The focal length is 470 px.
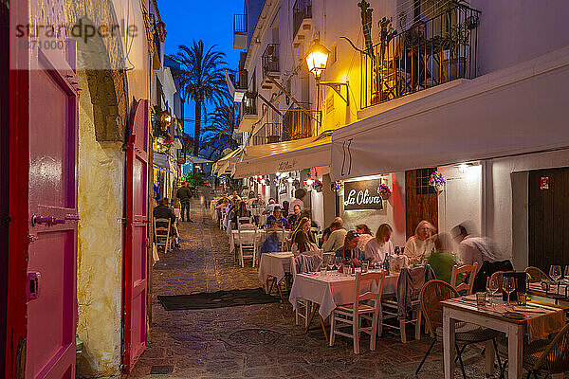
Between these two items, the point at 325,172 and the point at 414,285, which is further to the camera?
the point at 325,172

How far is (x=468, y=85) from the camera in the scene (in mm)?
3061

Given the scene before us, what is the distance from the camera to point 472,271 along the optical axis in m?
6.93

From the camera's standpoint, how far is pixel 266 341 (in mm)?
6668

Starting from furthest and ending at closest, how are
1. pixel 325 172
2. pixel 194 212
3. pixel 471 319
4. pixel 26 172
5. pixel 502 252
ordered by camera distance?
pixel 194 212
pixel 325 172
pixel 502 252
pixel 471 319
pixel 26 172

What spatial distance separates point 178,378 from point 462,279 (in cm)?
454

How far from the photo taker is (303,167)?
21.8ft

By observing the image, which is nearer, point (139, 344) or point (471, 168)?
point (139, 344)

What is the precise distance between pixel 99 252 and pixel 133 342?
3.81ft

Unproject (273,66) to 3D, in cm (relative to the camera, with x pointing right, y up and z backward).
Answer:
(-51, 574, -2205)

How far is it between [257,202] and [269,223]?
11234mm

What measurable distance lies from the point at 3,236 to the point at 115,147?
382 centimetres

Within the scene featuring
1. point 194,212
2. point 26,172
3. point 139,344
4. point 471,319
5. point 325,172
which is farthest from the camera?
point 194,212

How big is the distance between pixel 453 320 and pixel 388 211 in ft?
22.0

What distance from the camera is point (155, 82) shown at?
2008 cm

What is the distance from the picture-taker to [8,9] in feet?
5.07

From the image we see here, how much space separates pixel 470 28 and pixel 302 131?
885cm

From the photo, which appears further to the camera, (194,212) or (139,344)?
(194,212)

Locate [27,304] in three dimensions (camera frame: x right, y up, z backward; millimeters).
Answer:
(-937, -419, -1717)

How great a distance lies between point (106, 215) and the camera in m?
5.30

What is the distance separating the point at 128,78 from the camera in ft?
17.6

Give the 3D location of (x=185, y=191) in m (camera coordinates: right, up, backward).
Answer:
(-5.09, -0.12, -24.23)

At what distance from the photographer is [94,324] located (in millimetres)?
5250
